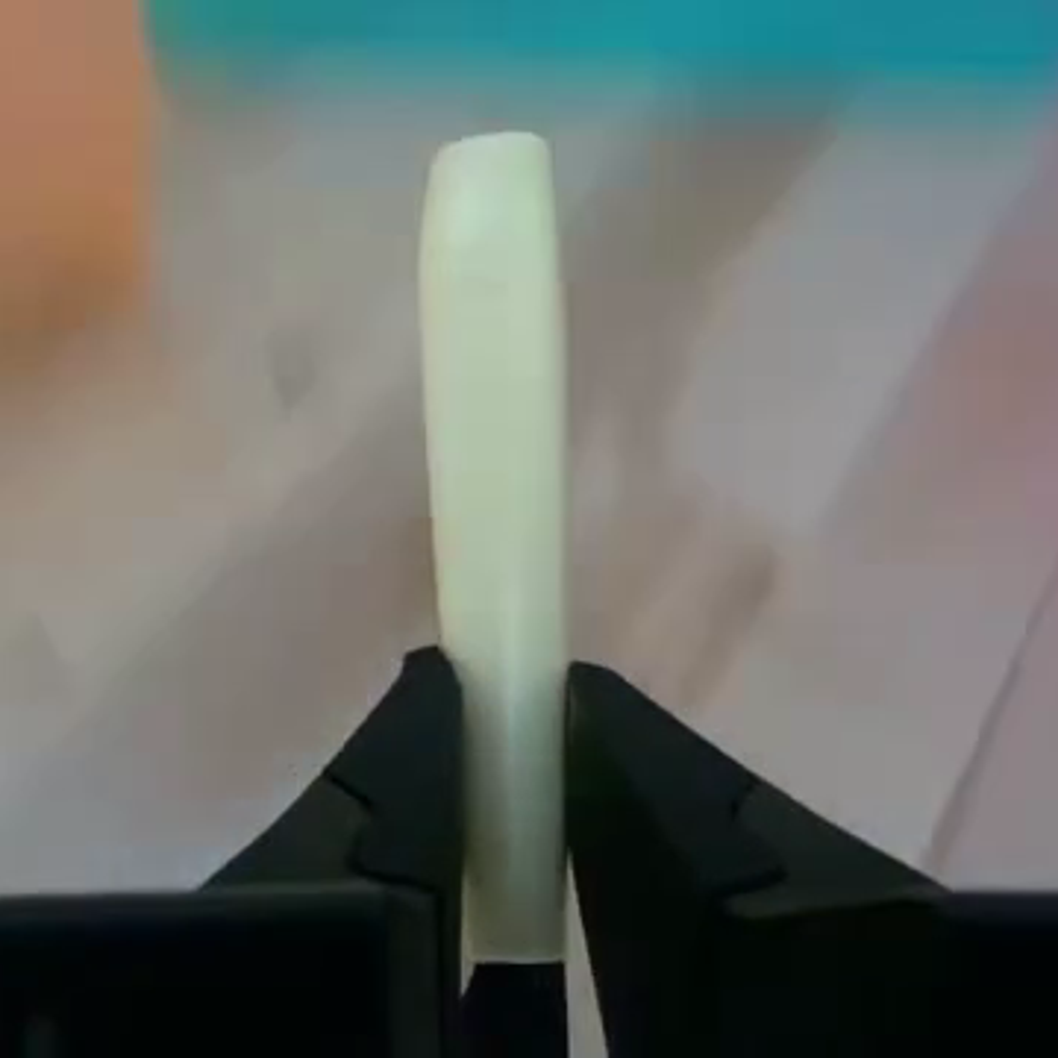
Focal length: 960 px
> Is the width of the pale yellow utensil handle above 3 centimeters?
No.
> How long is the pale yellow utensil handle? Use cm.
8.5 centimeters.
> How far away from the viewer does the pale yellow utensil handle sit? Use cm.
9.2 centimeters.
